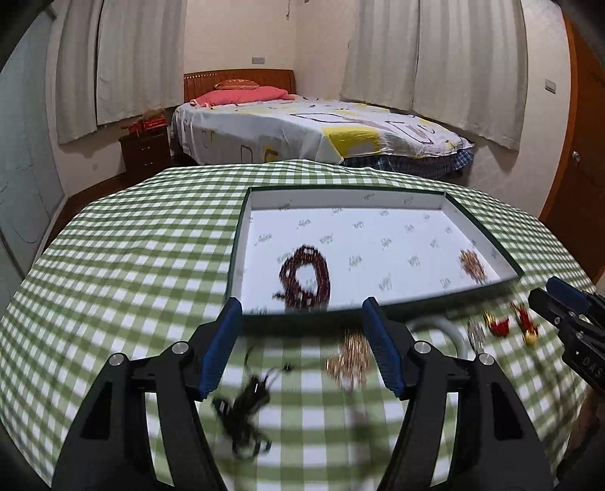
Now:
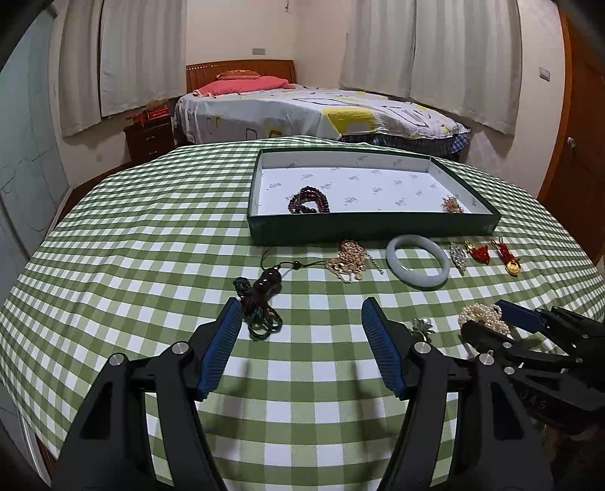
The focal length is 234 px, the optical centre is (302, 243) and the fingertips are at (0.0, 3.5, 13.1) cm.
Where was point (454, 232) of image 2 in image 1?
[472, 299]
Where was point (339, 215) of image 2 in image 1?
[340, 310]
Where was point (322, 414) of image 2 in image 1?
out of view
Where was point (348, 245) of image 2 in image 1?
[351, 341]
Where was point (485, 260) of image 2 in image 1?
[504, 333]
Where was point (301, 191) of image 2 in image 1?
[296, 253]
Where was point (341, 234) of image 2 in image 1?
[344, 322]
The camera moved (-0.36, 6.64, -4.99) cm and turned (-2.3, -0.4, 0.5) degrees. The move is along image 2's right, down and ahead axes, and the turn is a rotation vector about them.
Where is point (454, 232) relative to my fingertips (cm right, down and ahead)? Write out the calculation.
Same point in image 1: (472, 299)
Lens distortion: too large to triangulate
Depth by eye ≈ 24.3 cm
Right of the camera ≈ 18.7 cm
Down from the camera ≈ -1.4 cm
From the fingertips = (right, down, depth) − fingertips = (18.7, -1.4, 24.3) − (0.0, 3.5, 13.1) = (18.7, -4.9, 11.2) cm
Is that point where the fingertips would close? no
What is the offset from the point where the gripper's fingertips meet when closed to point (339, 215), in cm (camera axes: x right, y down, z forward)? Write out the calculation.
Same point in image 1: (340, 310)
Lens distortion: small
Without the rotation = (340, 310) rotated by (2.3, 0.4, -0.5) degrees = (342, 300)
Shift in y = 300 − 215 = 85 px
Pixels from centre = 300 − 243 = 57 px
Depth = (focal length × move down − pixels from centre × move ahead) / shift = (234 × 6.64 − 57 × (-4.99)) / 85 = (1553.76 − (-284.43)) / 85 = 1838.19 / 85 = 21.6 cm
Right of the camera = (x − centre x) × depth / focal length = (339 − 302) × 21.6 / 234 = 3.4 cm
Down from the camera = (y − centre y) × depth / focal length = (215 − 243) × 21.6 / 234 = -2.6 cm
From the fingertips = (right, down, depth) − fingertips = (3.4, -2.6, 21.6) − (0.0, 3.5, 13.1) = (3.4, -6.1, 8.5) cm
Is that point where the fingertips would close? no
